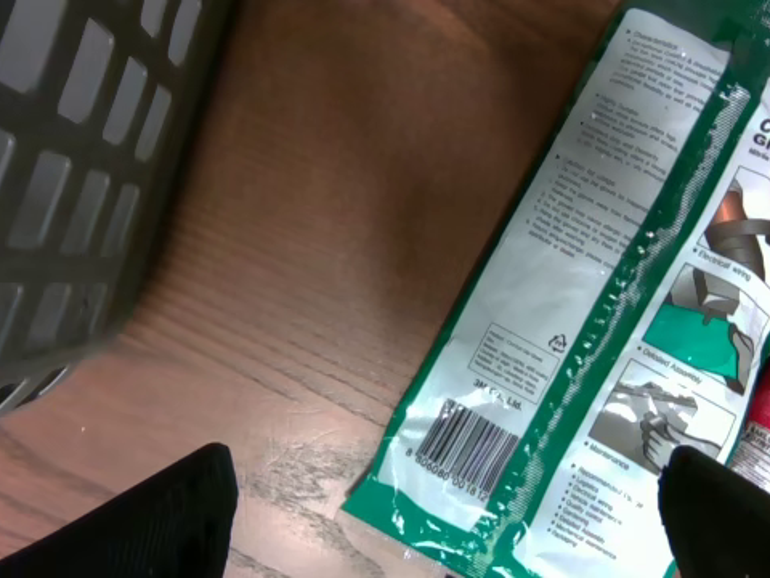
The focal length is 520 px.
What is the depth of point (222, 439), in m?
0.231
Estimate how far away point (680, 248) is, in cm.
22.1
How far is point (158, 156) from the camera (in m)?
0.197
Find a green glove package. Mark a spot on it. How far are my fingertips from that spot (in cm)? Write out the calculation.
Where the fingertips would meet: at (435, 479), depth: about 9.5 cm
Green glove package: at (721, 145), depth: about 22.1 cm
Ahead = object depth - fingertip depth = 22.1 - 9.5 = 12.6 cm
Right of the fingertips: about 12.1 cm
Down from the fingertips: about -9.8 cm
Total distance = sqrt(ahead^2 + right^2 + down^2) = sqrt(12.6^2 + 12.1^2 + (-9.8)^2) = 20.0 cm
